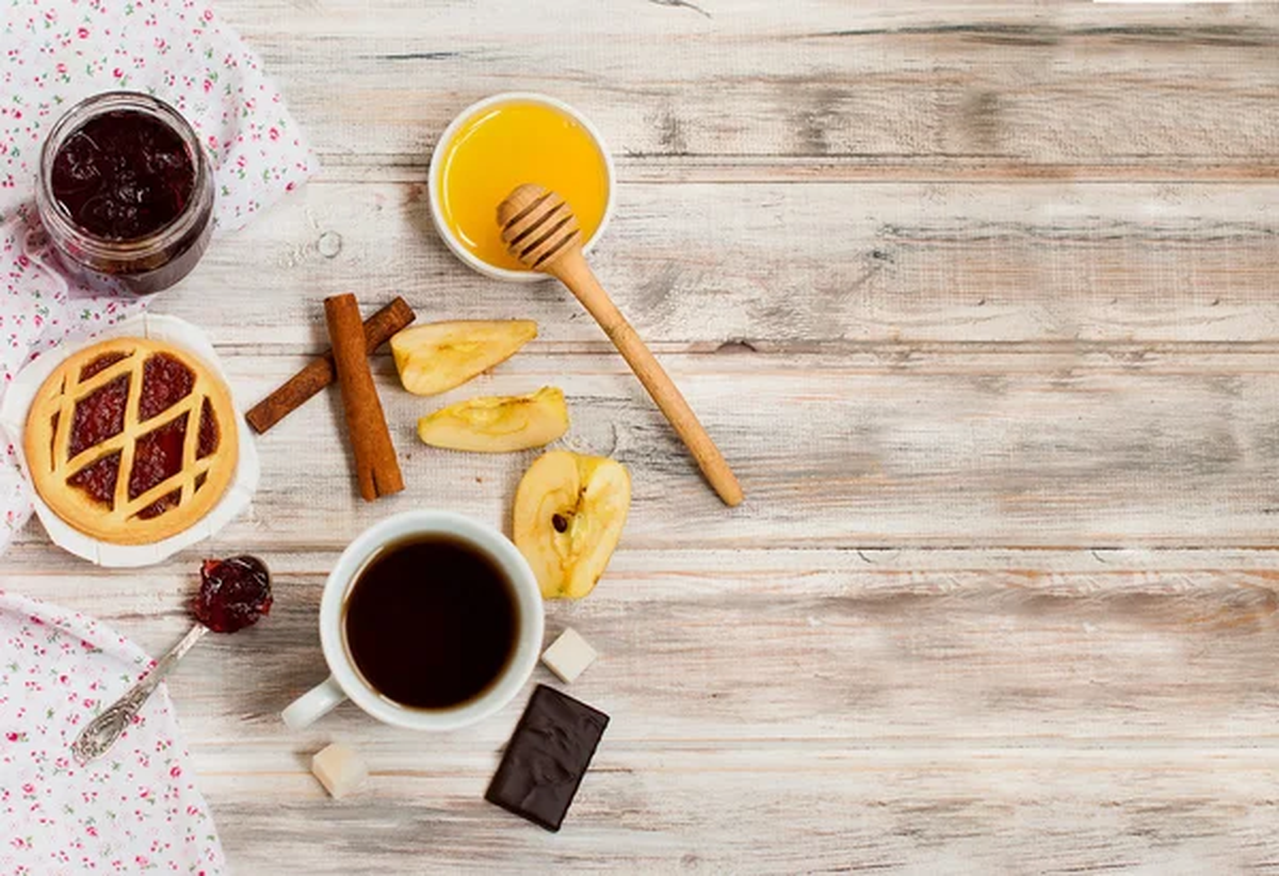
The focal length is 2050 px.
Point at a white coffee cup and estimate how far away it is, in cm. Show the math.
Pixel: (342, 655)
Edges: (282, 717), (525, 561)
Apparent span = sqrt((525 - 282)**2 + (717 - 561)**2) = 289 px
Real span ~ 11.4 cm
Distance = focal length * real span / apparent span = 2050 * 11.4 / 289 = 80.9 cm
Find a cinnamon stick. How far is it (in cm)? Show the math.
Pixel: (361, 401)
Edges: (335, 295), (384, 495)
Apparent span = sqrt((384 - 335)**2 + (495 - 295)**2) = 206 px
Real span ~ 8.5 cm
Distance = focal length * real span / apparent span = 2050 * 8.5 / 206 = 84.6 cm
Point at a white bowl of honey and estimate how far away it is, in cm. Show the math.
Pixel: (512, 163)
Edges: (433, 218), (597, 131)
Apparent span = sqrt((597 - 433)**2 + (218 - 131)**2) = 186 px
Real span ~ 7.8 cm
Distance = focal length * real span / apparent span = 2050 * 7.8 / 186 = 86.0 cm
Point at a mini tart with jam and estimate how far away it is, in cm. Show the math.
Pixel: (131, 440)
Edges: (26, 459), (233, 423)
Apparent span = sqrt((233 - 26)**2 + (459 - 423)**2) = 210 px
Real span ~ 8.5 cm
Distance = focal length * real span / apparent span = 2050 * 8.5 / 210 = 83.0 cm
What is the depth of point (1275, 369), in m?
0.895
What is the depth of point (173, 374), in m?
0.841
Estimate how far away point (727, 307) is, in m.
0.880
